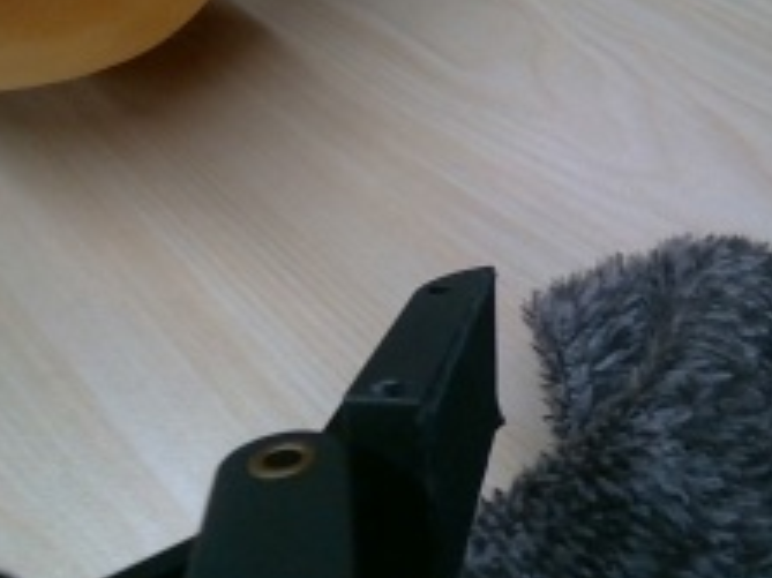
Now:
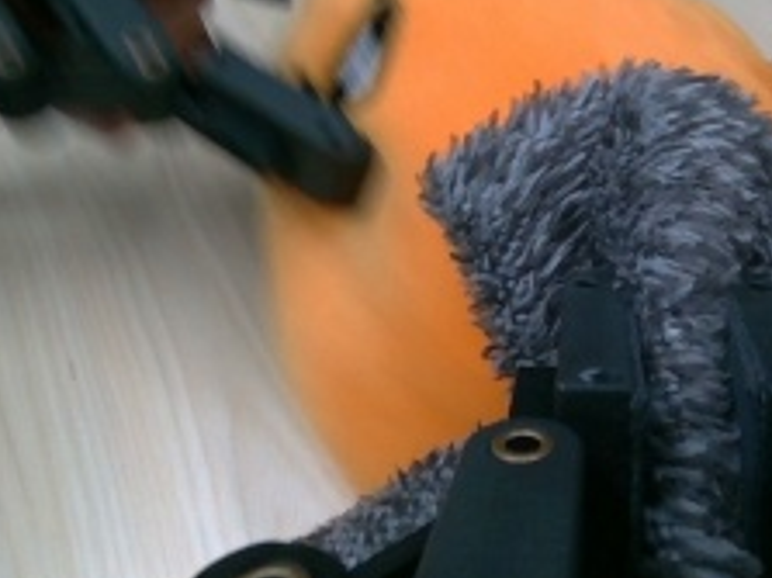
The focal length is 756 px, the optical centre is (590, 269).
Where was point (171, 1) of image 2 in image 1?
out of view
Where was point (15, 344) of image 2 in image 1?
out of view
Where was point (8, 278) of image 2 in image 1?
out of view
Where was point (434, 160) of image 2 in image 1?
moved
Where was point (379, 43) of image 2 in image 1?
out of view
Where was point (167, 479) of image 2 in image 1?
out of view
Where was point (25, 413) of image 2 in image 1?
out of view
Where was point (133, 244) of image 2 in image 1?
out of view
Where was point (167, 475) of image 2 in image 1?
out of view
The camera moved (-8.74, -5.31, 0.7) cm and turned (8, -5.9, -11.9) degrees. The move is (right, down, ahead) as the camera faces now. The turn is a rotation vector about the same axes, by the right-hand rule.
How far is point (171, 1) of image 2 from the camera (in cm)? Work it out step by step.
Match in image 1: out of view, so can't triangulate
Estimated depth ~ 18.8 cm
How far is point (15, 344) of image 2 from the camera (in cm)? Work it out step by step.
Match in image 1: out of view, so can't triangulate
Estimated depth ~ 23.6 cm
